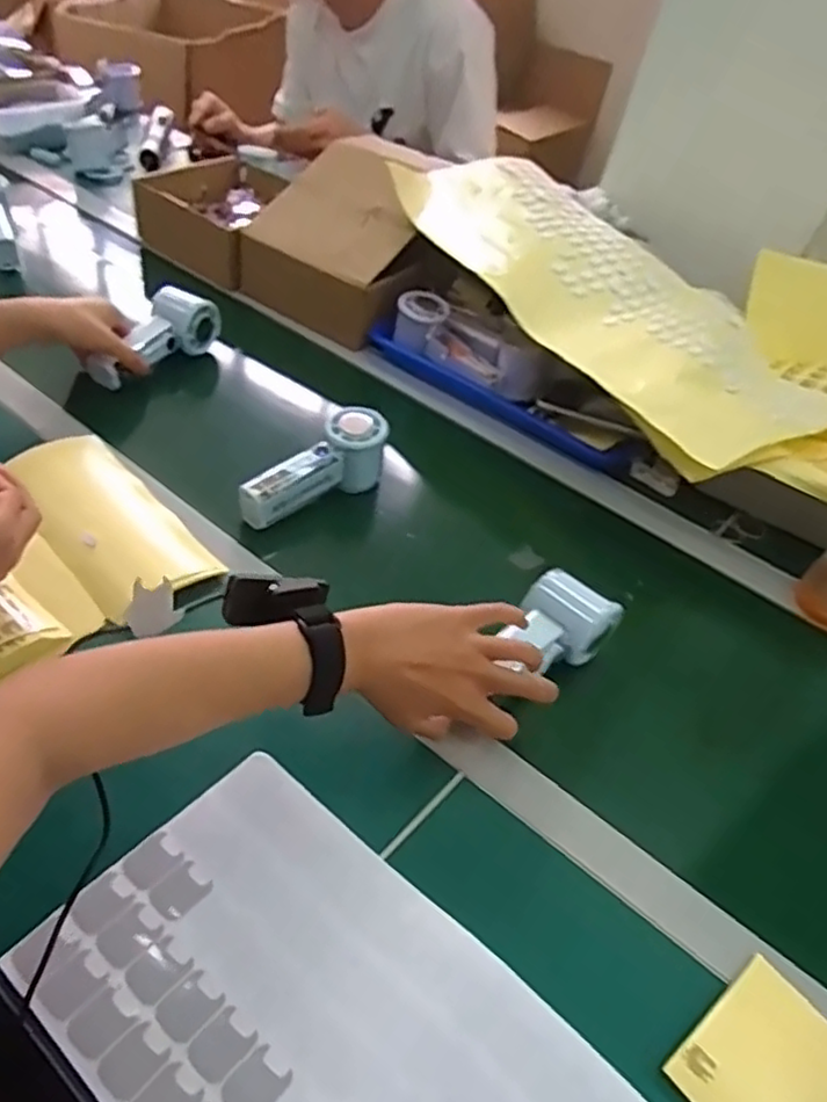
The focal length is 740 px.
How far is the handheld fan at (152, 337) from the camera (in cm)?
82.6
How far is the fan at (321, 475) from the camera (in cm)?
68.2
